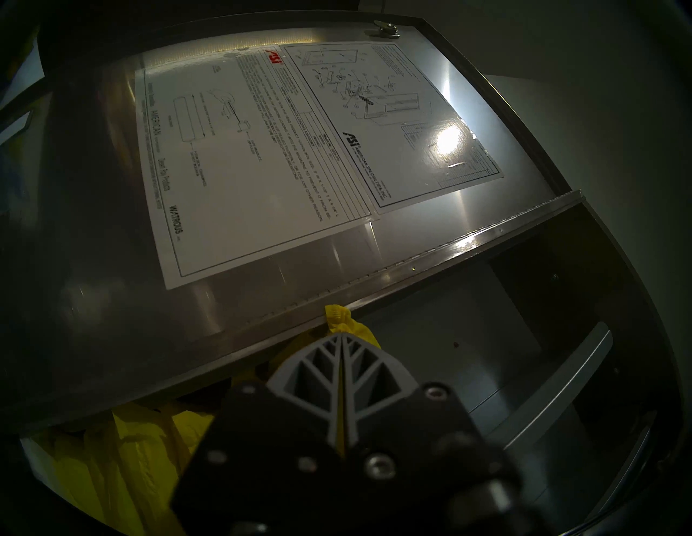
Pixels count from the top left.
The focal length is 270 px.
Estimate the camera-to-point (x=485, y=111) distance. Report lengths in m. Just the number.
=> 0.26
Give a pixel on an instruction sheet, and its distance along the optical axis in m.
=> (x=254, y=161), 0.17 m
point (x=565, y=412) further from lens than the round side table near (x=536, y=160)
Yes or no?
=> Not in frame
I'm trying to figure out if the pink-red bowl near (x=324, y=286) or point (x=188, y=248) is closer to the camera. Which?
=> No pink-red bowl in view
